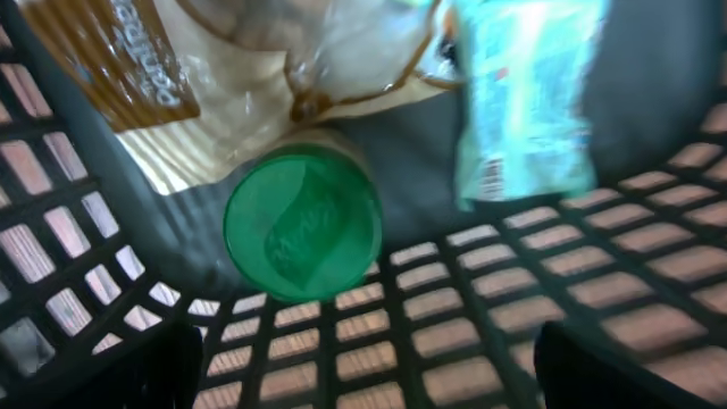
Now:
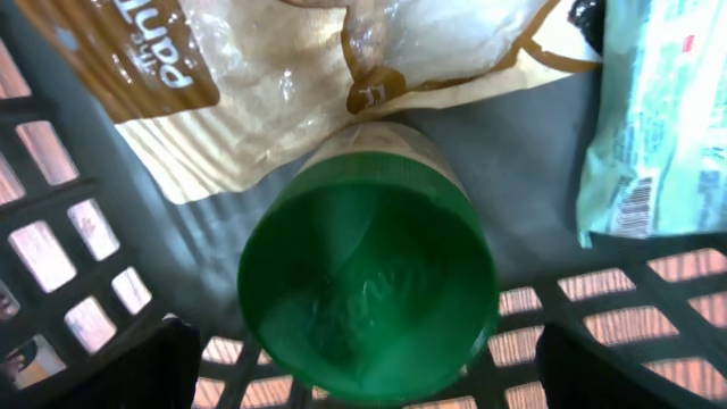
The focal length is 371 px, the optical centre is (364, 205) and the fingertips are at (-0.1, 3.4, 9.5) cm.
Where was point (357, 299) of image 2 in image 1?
[297, 232]
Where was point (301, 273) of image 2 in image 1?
[262, 217]
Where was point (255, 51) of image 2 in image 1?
[225, 81]
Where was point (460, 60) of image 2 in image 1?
[368, 83]
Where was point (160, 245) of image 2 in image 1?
[150, 229]
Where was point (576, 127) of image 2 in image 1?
[452, 127]
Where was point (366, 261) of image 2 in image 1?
[301, 207]
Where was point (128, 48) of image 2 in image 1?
[132, 78]
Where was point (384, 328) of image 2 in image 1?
[316, 250]
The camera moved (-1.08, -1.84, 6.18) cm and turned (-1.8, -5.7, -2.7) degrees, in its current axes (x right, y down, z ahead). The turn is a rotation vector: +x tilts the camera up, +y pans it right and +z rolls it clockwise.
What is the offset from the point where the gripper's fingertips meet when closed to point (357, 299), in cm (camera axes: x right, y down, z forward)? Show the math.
Same point in image 1: (297, 232)
Lens distortion: small
Without the rotation = (297, 232) rotated by (1.8, 5.7, 2.7) degrees = (334, 218)
Shift in y = 218 - 299 = -81 px
Pixels from centre = 218 - 205 = 13 px
Depth = (focal length * move down - pixels from centre * move ahead) / shift = (371 * (-1.84) - 13 * 6.18) / (-81) = (-682.64 - 80.34) / (-81) = -762.98 / (-81) = 9.4 cm
Right of the camera = (x - centre x) * depth / focal length = (357 - 364) * 9.4 / 371 = -0.2 cm
Down from the camera = (y - centre y) * depth / focal length = (299 - 205) * 9.4 / 371 = 2.4 cm
From the fingertips = (right, down, depth) - fingertips = (-0.2, 2.4, 9.4) - (-0.1, 3.4, 9.5) = (-0.1, -1.0, -0.1) cm
Between the fingers? yes
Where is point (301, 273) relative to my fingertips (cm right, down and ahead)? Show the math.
Same point in image 1: (262, 217)
Lens distortion: small
Without the rotation = (262, 217) rotated by (1.8, 5.7, 2.7) degrees = (301, 201)
Shift in y = 201 - 273 = -72 px
Pixels from centre = 201 - 205 = -4 px
Depth = (focal length * move down - pixels from centre * move ahead) / shift = (371 * (-1.84) - (-4) * 6.18) / (-72) = (-682.64 - (-24.72)) / (-72) = -657.92 / (-72) = 9.1 cm
Right of the camera = (x - centre x) * depth / focal length = (301 - 364) * 9.1 / 371 = -1.5 cm
Down from the camera = (y - centre y) * depth / focal length = (273 - 205) * 9.1 / 371 = 1.7 cm
From the fingertips = (right, down, depth) - fingertips = (-1.5, 1.7, 9.1) - (-0.1, 3.4, 9.5) = (-1.4, -1.7, -0.4) cm
Between the fingers? maybe
